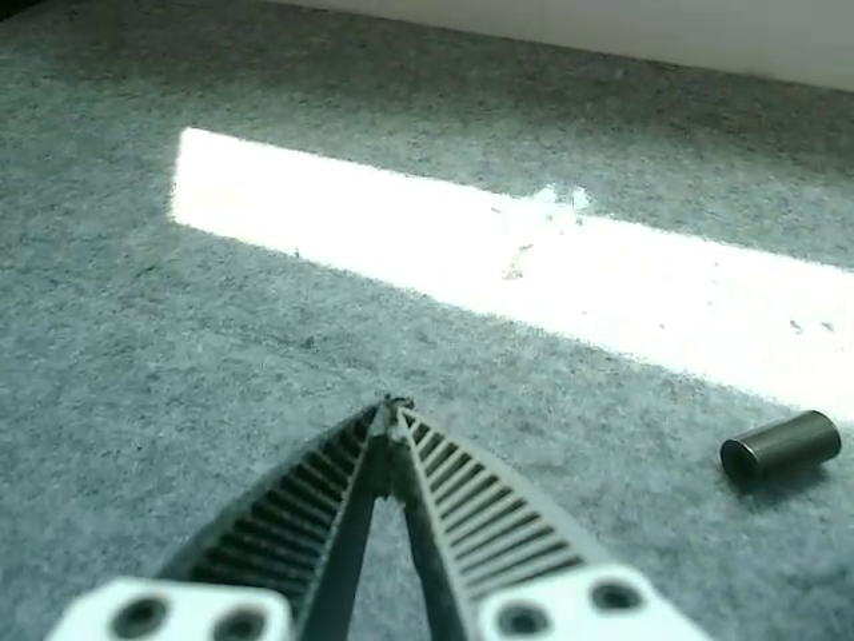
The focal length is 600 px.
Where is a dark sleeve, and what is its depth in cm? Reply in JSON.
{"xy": [783, 448], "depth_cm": 19.8}
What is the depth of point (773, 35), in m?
0.371
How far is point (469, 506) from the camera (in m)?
0.095
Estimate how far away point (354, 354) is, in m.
0.244
